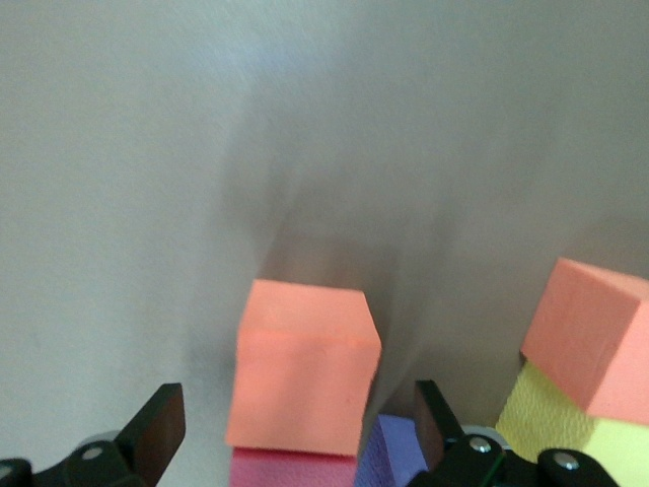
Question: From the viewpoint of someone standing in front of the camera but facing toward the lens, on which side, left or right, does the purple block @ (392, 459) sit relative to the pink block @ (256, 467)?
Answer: left

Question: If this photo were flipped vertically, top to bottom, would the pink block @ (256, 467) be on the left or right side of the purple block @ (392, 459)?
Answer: left

